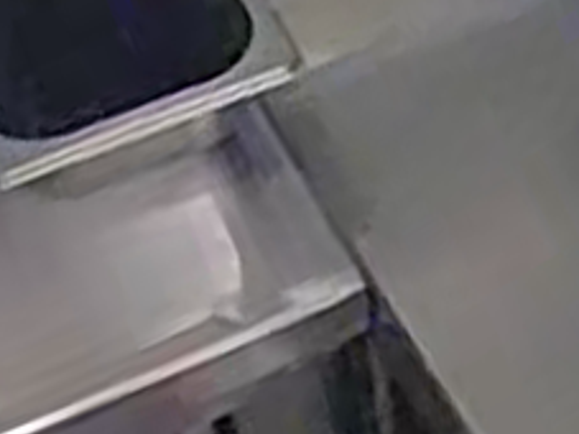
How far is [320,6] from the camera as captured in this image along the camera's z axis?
1.404 m

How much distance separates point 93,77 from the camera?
1.008 m

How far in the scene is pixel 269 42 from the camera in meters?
0.891

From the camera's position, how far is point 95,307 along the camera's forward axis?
34.76 inches

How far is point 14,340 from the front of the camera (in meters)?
0.881

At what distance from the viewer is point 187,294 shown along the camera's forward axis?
34.72 inches

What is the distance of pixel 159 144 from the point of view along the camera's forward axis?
899 mm

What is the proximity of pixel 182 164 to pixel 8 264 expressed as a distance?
0.308 ft

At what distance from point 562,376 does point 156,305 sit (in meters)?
0.488

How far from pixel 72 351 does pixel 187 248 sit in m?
0.073

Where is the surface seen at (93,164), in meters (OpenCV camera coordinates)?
(-0.092, -0.024, 0.892)

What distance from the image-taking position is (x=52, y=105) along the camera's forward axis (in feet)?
3.309

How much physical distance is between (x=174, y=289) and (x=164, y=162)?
63 mm

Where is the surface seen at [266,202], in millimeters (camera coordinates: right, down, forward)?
(-11, -7, 905)

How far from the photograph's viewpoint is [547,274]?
1.279m

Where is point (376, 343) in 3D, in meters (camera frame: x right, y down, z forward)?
(0.054, 0.079, 1.176)
